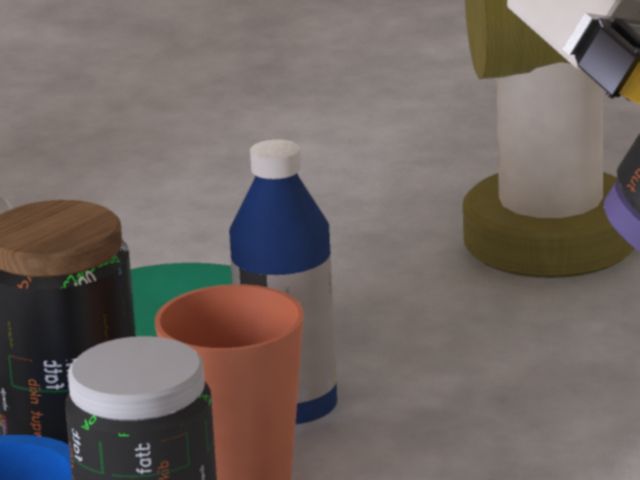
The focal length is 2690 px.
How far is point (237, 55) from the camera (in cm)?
225.5
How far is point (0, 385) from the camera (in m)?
1.597
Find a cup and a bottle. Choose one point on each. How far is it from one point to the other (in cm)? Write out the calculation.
Cup: pixel (245, 372), depth ≈ 151.8 cm
Bottle: pixel (290, 263), depth ≈ 161.6 cm
Difference across the image ≈ 6.5 cm
Depth difference = 161.6 − 151.8 = 9.8 cm
Total distance = √(difference across the image² + depth difference²) = √(6.5² + 9.8²) = 11.8 cm
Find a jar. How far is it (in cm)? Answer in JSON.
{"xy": [56, 305], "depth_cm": 155.4}
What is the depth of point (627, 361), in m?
1.719
